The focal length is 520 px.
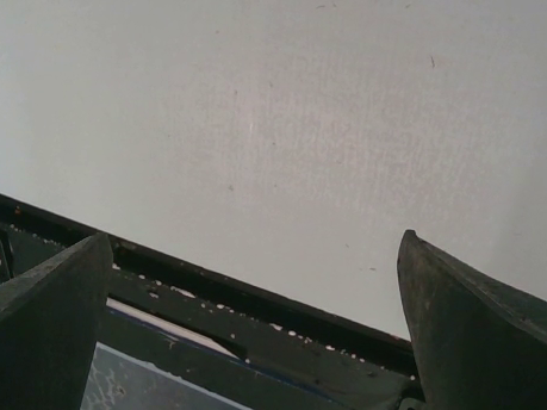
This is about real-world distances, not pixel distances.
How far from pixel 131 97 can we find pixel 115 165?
6.8cm

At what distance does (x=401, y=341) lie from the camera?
0.404 m

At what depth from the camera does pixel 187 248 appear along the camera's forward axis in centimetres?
43.5

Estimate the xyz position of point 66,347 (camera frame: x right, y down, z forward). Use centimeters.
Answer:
(-4.6, 3.1, 11.2)

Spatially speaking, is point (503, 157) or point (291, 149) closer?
point (503, 157)

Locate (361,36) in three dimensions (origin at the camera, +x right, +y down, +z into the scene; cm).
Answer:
(5.0, -9.7, 29.3)

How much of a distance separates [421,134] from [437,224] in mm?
64

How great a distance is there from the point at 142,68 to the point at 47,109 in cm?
11.0

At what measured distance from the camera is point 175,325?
0.493 meters

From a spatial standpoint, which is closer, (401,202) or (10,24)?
(401,202)

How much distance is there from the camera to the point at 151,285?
0.476 metres

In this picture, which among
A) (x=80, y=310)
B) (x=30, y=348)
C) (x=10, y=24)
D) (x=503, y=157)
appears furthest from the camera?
(x=10, y=24)

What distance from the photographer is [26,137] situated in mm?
441

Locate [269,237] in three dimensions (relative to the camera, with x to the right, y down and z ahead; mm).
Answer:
(-3, 25, 394)

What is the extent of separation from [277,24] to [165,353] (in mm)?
349

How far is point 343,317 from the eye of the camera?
0.417 metres

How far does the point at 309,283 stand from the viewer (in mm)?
403

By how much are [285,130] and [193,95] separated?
70mm

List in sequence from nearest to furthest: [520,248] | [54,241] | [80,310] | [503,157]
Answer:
[80,310], [503,157], [520,248], [54,241]

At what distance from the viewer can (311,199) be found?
1.190 ft

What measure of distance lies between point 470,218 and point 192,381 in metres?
0.329

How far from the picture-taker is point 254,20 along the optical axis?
12.26 inches

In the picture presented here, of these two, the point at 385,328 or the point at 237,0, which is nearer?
the point at 237,0
